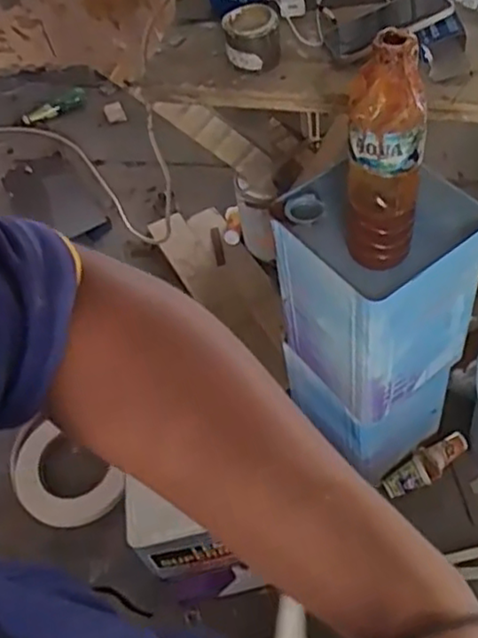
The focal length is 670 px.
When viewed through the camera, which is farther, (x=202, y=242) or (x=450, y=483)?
(x=202, y=242)

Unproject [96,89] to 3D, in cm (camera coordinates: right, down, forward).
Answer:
(-49.3, -80.4, 234.0)

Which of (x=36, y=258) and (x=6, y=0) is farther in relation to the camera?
(x=6, y=0)

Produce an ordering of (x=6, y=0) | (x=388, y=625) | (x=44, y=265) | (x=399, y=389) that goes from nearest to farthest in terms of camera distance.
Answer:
(x=388, y=625) → (x=44, y=265) → (x=399, y=389) → (x=6, y=0)

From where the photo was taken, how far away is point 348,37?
3.264 ft

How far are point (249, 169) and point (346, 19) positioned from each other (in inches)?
23.50

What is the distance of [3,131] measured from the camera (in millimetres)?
2224

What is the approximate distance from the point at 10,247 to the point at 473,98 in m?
0.710

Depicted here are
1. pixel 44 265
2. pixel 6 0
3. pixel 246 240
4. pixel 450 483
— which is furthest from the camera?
pixel 246 240

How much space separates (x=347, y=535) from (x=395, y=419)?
3.434ft

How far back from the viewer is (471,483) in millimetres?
1370

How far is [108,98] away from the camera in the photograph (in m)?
2.286

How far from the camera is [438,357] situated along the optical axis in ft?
3.552

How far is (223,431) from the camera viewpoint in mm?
274

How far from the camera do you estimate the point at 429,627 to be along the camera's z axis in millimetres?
222

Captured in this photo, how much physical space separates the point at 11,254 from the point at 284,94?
2.201 feet

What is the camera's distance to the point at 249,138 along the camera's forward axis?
1.467 meters

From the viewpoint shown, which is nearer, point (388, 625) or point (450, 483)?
point (388, 625)

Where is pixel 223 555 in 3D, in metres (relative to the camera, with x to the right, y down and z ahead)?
(-0.021, 0.384, 1.130)

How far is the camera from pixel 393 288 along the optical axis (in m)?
0.854

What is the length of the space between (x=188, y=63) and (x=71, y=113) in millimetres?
1481

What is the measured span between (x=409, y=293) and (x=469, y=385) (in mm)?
658

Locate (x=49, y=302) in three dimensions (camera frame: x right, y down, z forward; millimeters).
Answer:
(-76, -8, 280)
